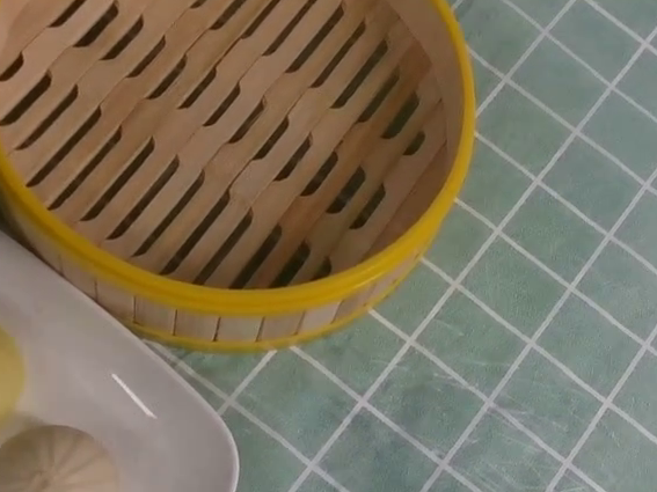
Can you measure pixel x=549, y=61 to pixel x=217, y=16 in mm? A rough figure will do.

About 186 mm.

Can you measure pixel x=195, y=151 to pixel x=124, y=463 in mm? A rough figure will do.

About 148 mm.

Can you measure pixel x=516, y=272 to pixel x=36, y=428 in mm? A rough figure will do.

About 243 mm.

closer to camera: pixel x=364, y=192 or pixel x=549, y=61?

Pixel x=364, y=192 is closer.

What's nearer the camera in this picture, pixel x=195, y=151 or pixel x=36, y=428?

Closer: pixel x=36, y=428

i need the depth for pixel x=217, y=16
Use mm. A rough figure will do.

Close to 533 mm.

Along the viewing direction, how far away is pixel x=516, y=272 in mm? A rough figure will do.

I'd say 530 mm.

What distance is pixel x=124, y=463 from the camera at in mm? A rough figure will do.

Estimated at 455 mm.

